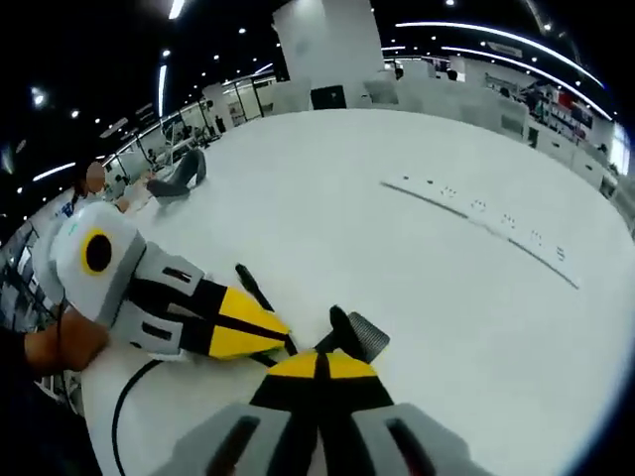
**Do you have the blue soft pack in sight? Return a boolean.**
False

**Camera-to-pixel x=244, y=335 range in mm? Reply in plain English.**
It's roughly 120 millimetres from the lens.

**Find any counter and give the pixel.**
x=397, y=278

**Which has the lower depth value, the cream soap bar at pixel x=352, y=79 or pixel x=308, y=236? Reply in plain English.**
This image doesn't seem to have a cream soap bar in it.

